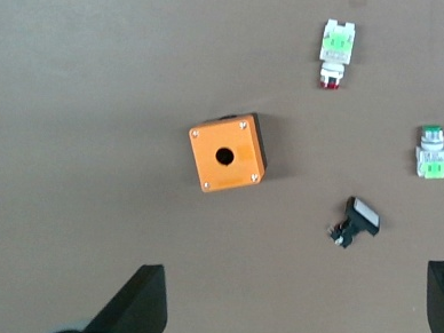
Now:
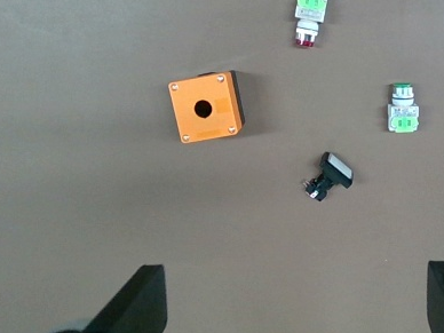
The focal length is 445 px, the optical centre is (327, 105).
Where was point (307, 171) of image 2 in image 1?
[331, 216]
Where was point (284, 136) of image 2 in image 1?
[307, 180]
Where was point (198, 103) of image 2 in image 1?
[220, 150]
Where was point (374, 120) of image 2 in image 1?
[402, 164]
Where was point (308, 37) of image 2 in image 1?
[333, 79]
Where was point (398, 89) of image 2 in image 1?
[428, 133]
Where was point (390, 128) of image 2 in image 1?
[419, 173]
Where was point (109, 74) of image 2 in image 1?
[128, 117]
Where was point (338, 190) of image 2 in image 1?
[364, 237]
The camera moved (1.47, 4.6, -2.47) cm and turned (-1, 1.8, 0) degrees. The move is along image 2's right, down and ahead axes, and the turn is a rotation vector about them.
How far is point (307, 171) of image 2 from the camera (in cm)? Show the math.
Match in image 1: (331, 216)
Lens distortion: small
Without the rotation = (331, 216) rotated by (1, -1.8, 0) degrees = (317, 208)
Shift in y = 208 - 171 = 37 px
Pixels from centre = 208 - 105 = 103 px
Depth = (focal length * move down - pixels from centre * move ahead) / shift = (445 * 4.6 - 103 * (-2.47)) / 37 = (2047 - (-254.41)) / 37 = 2301.41 / 37 = 62.2 cm
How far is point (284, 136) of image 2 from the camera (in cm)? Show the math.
Match in image 1: (307, 180)
Lens distortion: small
Without the rotation = (307, 180) rotated by (1, -1.8, 0) degrees = (293, 172)
Shift in y = 172 - 136 = 36 px
Pixels from centre = 172 - 105 = 67 px
Depth = (focal length * move down - pixels from centre * move ahead) / shift = (445 * 4.6 - 67 * (-2.47)) / 36 = (2047 - (-165.49)) / 36 = 2212.49 / 36 = 61.5 cm
